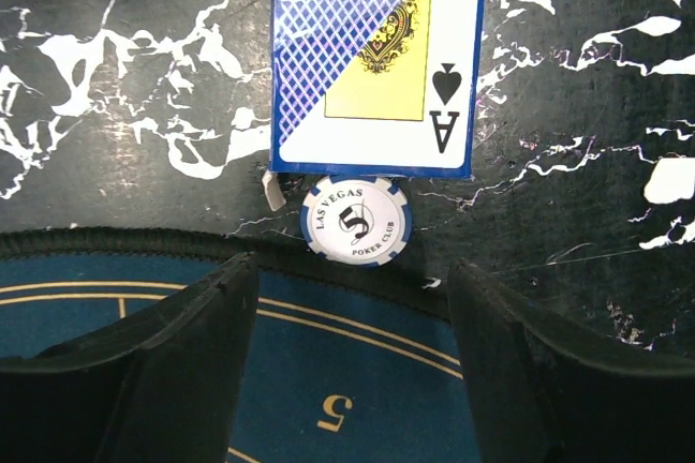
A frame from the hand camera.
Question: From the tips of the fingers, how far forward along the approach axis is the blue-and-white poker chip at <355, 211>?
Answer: 0.022 meters

